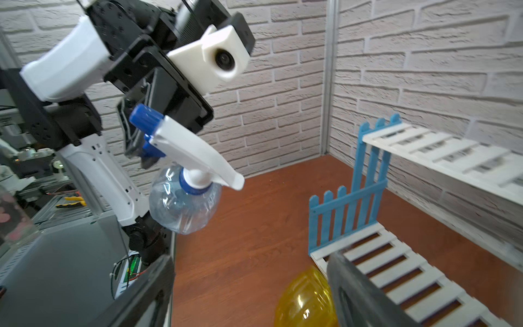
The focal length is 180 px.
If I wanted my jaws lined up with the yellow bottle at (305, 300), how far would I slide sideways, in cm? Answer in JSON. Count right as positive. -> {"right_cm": 9.0}
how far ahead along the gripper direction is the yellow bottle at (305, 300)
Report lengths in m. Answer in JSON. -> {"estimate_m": 0.121}
